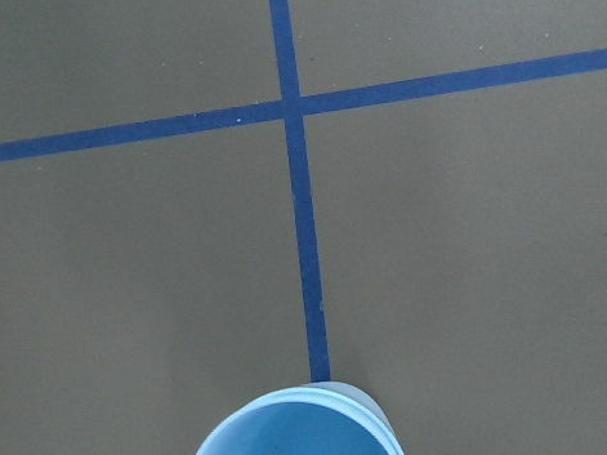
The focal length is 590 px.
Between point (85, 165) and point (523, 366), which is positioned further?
point (85, 165)

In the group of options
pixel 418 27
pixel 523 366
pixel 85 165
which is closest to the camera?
pixel 523 366

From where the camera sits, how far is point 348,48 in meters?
0.307

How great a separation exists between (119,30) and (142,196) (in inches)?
3.63

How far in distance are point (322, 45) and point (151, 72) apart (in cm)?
9.3

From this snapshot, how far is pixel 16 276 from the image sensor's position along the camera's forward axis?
32.8 cm

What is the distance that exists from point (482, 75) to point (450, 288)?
0.351ft

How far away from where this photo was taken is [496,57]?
11.53 inches

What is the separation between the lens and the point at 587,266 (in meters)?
0.277

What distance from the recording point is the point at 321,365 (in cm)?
29.5

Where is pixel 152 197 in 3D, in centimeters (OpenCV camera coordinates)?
(-7.9, -1.6, 31.8)

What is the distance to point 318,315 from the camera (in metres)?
0.298

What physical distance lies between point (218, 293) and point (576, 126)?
19.6cm

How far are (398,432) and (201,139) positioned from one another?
0.588ft

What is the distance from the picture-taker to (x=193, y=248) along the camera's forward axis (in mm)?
312

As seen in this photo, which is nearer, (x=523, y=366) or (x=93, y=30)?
(x=523, y=366)

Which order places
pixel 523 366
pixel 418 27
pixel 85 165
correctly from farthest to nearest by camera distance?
1. pixel 85 165
2. pixel 418 27
3. pixel 523 366

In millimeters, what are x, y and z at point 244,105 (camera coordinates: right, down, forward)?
(-31, -64, 314)

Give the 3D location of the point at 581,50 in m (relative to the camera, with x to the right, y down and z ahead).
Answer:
(0.137, -0.087, 0.286)

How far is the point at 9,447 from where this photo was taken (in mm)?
320

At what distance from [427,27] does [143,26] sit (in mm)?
151

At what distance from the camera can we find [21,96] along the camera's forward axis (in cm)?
33.7

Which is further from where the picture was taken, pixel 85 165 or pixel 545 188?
pixel 85 165
